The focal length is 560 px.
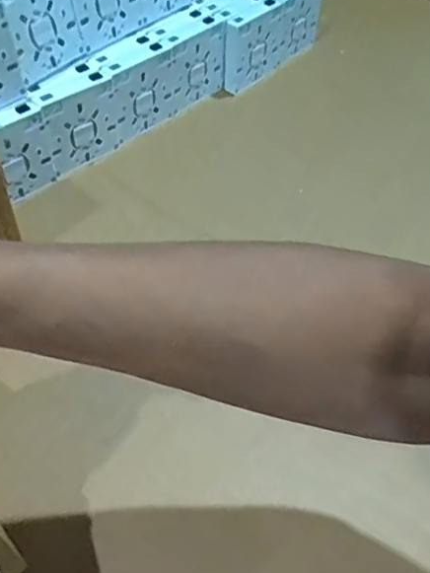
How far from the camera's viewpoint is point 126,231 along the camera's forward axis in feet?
1.969

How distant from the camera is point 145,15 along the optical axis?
64.5cm

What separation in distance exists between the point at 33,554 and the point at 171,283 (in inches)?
9.73

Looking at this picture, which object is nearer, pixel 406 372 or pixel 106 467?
pixel 406 372

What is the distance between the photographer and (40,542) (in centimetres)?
36.6

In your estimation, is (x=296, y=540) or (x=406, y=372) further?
(x=296, y=540)

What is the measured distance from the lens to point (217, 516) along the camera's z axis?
0.376m

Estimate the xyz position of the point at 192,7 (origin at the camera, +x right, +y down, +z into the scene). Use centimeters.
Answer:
(-2.6, -33.0, 69.0)

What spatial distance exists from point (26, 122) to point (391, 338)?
446 millimetres

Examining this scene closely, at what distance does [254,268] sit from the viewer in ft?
0.751

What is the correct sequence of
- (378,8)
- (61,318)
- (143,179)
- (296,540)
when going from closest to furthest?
1. (61,318)
2. (296,540)
3. (143,179)
4. (378,8)

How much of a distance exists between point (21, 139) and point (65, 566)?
38.8 cm

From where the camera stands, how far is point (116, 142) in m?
0.648

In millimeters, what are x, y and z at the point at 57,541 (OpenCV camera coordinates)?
(-106, 171, 367)

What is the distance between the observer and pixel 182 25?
26.09 inches

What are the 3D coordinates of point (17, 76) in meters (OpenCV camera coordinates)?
(-0.185, -0.196, 0.540)

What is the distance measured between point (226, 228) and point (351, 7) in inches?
22.76

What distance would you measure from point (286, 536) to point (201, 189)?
0.370 metres

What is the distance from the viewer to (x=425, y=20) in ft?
3.108

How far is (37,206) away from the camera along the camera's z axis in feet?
1.943

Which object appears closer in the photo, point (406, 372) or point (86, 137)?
point (406, 372)

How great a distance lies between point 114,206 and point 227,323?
0.411 m

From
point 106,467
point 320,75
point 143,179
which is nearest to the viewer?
point 106,467
